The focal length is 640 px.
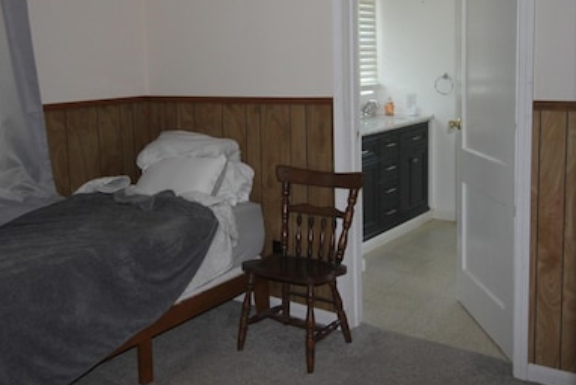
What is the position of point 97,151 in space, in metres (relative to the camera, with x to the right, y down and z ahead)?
(-1.19, -0.25, 3.89)

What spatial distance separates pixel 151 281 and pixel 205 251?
1.33 ft

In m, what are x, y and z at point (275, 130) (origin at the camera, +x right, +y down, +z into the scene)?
(-0.08, -0.36, 3.65)

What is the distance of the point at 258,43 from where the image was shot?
12.0ft

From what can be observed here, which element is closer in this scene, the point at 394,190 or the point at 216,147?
the point at 216,147

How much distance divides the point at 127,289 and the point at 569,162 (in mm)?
1935

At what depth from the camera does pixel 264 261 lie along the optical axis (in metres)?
3.30

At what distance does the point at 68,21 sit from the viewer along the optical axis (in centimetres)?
365

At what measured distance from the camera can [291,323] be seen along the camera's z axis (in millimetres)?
3340

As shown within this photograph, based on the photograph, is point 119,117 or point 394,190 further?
point 394,190

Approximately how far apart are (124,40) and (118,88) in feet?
1.04

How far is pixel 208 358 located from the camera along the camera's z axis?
3196 mm

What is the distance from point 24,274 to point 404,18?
4.26 meters

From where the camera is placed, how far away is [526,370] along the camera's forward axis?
2993mm

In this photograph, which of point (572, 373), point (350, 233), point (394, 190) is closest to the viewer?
point (572, 373)

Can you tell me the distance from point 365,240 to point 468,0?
6.39 ft

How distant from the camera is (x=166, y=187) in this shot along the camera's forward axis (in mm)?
3482

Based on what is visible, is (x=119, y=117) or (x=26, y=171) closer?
(x=26, y=171)

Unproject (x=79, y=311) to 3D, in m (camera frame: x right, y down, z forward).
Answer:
(-0.83, 0.47, 2.50)

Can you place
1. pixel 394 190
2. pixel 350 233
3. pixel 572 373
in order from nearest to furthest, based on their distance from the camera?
pixel 572 373
pixel 350 233
pixel 394 190

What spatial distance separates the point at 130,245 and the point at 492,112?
1.84m

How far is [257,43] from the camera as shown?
366 cm

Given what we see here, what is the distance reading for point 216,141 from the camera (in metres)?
3.71
